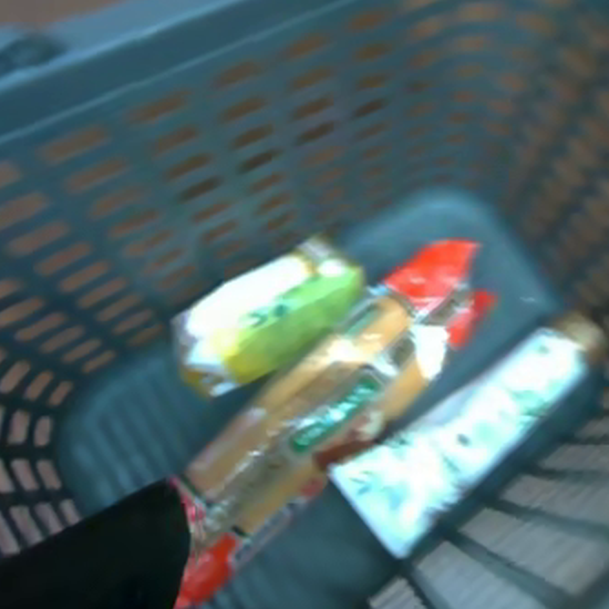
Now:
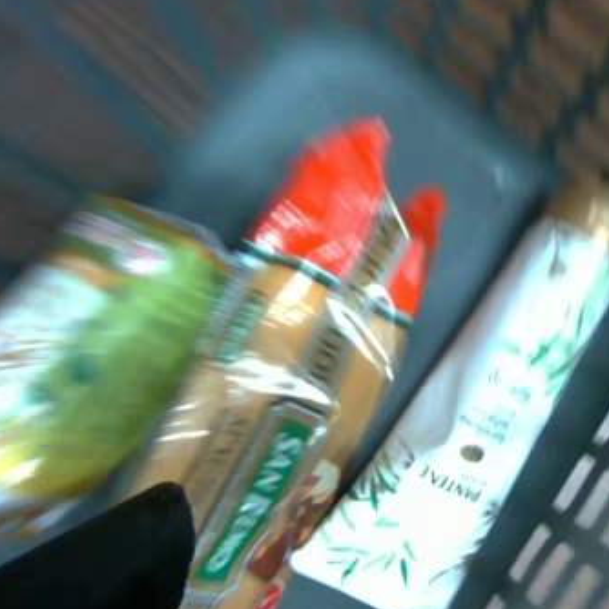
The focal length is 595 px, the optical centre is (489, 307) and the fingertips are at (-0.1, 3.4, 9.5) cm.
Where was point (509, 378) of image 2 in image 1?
[498, 403]
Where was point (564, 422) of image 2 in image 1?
[522, 452]
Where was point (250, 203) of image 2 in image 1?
[384, 265]
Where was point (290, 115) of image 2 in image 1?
[422, 228]
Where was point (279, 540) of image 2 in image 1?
[336, 449]
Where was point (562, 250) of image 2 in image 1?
[548, 340]
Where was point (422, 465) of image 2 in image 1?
[431, 437]
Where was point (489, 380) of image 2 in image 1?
[487, 400]
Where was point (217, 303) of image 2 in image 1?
[354, 306]
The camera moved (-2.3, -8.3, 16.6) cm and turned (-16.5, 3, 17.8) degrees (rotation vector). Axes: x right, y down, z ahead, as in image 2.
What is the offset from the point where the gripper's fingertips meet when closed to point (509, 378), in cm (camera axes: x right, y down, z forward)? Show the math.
Match in image 1: (498, 403)
Lens distortion: small
With the camera's turn undone = (498, 403) rotated by (16.5, -3, -17.8) degrees = (469, 231)
Shift in y = 231 - 378 = -147 px
Pixels from centre = 231 - 307 = -76 px
Depth = (focal length * move down - pixels from centre * move ahead) / shift = (595 * (-8.3) - (-76) * 16.6) / (-147) = (-4938.5 - (-1261.6)) / (-147) = -3676.9 / (-147) = 25.0 cm
Right of the camera = (x - centre x) * depth / focal length = (509 - 489) * 25.0 / 595 = 0.8 cm
Down from the camera = (y - centre y) * depth / focal length = (378 - 307) * 25.0 / 595 = 3.0 cm
Offset = (right, down, depth) - fingertips = (0.8, 3.0, 25.0) - (-0.1, 3.4, 9.5) = (0.9, -0.4, 15.5) cm
Between the fingers? no
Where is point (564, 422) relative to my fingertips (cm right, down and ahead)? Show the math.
Match in image 1: (522, 452)
Lens distortion: small
With the camera's turn undone = (522, 452) rotated by (16.5, -3, -17.8) degrees = (506, 269)
Shift in y = 269 - 422 = -153 px
Pixels from centre = 269 - 307 = -38 px
Depth = (focal length * move down - pixels from centre * move ahead) / shift = (595 * (-8.3) - (-38) * 16.6) / (-153) = (-4938.5 - (-630.8)) / (-153) = -4307.7 / (-153) = 28.2 cm
Right of the camera = (x - centre x) * depth / focal length = (564 - 489) * 28.2 / 595 = 3.6 cm
Down from the camera = (y - centre y) * depth / focal length = (422 - 307) * 28.2 / 595 = 5.5 cm
Offset = (right, down, depth) - fingertips = (3.6, 5.5, 28.2) - (-0.1, 3.4, 9.5) = (3.7, 2.1, 18.7) cm
Between the fingers? no
